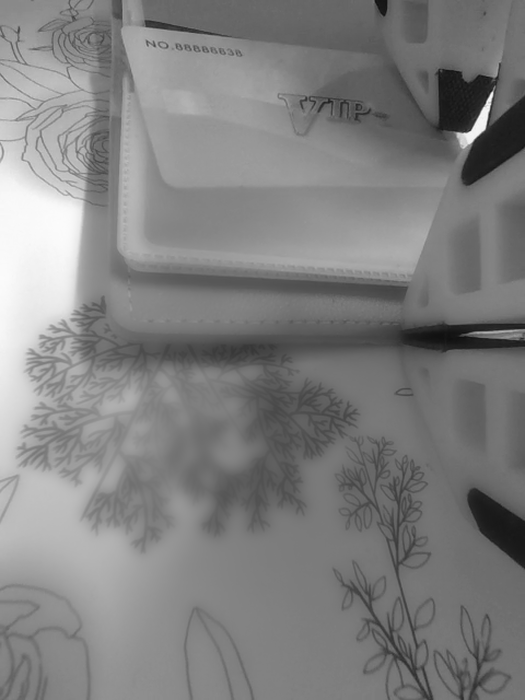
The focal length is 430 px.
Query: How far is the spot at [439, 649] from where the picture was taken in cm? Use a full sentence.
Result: The camera depth at the spot at [439, 649] is 6.7 cm.
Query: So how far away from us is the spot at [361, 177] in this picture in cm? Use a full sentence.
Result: The spot at [361, 177] is at a depth of 10.2 cm.
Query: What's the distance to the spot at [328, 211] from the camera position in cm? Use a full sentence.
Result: The distance between the lens and the spot at [328, 211] is 9.4 cm.
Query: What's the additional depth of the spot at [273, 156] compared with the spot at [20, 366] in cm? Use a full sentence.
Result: Along the optical axis, the spot at [273, 156] lies beyond the spot at [20, 366] by 2.2 cm.
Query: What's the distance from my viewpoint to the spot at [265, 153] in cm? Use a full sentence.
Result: The spot at [265, 153] is at a depth of 9.6 cm.
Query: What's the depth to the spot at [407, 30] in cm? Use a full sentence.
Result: The estimated depth of the spot at [407, 30] from the camera is 11.8 cm.
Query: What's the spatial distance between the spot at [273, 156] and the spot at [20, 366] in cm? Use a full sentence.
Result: The estimated distance from the spot at [20, 366] to the spot at [273, 156] is 6.9 cm.
